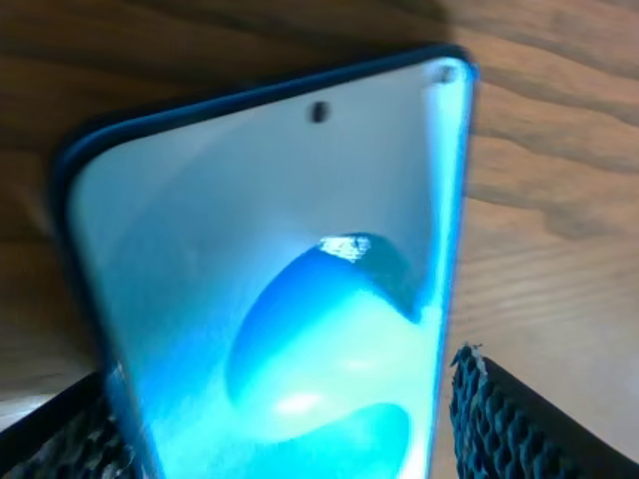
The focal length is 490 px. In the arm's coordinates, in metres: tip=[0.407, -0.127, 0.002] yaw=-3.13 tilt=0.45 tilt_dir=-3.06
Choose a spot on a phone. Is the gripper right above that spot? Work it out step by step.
Phone: pixel (257, 204)
Where the gripper would land: (301, 382)
Offset right in the image ≈ -0.008 m
Offset up in the image ≈ 0.040 m
Image right, in the arm's axes = (cos(yaw), sin(yaw)) = (cos(-3.13), sin(-3.13)) = (-1.000, -0.012)
Image up, in the arm's axes = (-sin(yaw), cos(yaw)) = (0.012, -1.000)
Move = offset right × image right + offset up × image up = -0.008 × (-1.000, -0.012) + 0.040 × (0.012, -1.000) = (0.008, -0.040) m
Target = tip + move = (0.407, -0.127) + (0.008, -0.040) = (0.415, -0.167) m
Length of the move = √(0.008² + (-0.040)²) = 0.041 m
Lined up (within 0.02 m)? 0.041 ≥ 0.02, so no
